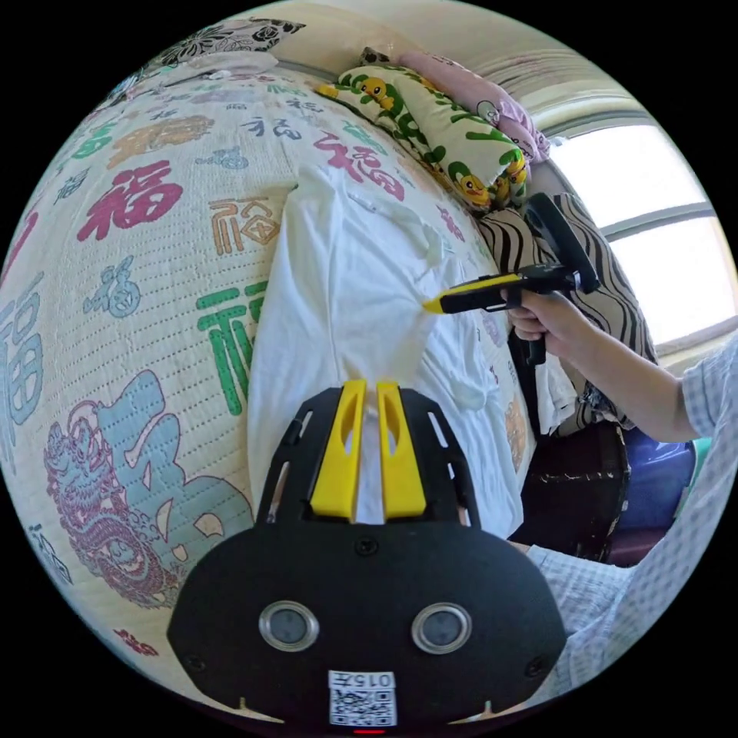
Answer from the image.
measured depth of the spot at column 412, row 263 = 29 cm
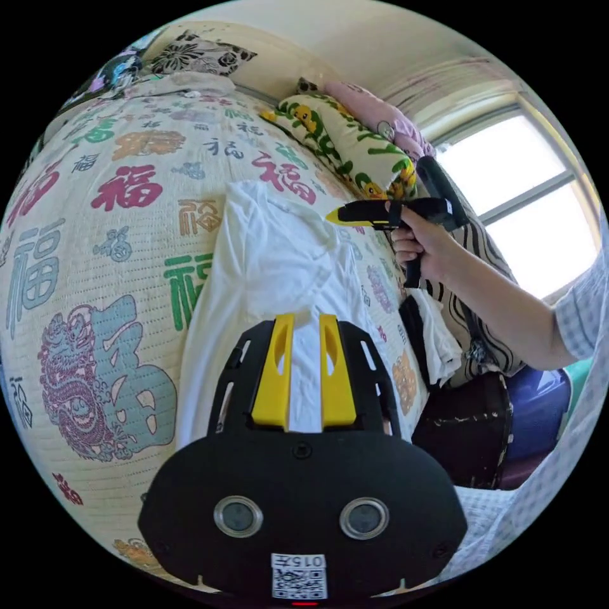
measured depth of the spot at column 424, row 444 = 48 cm
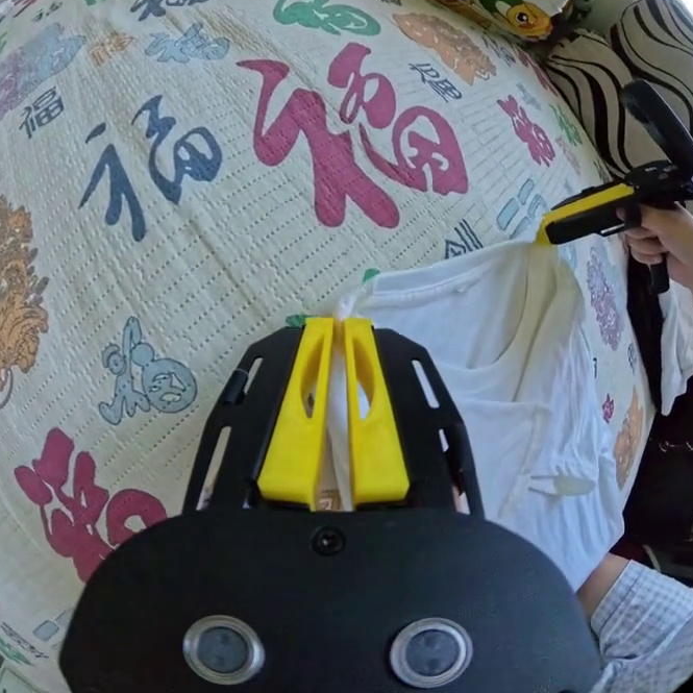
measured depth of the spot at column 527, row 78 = 35 cm
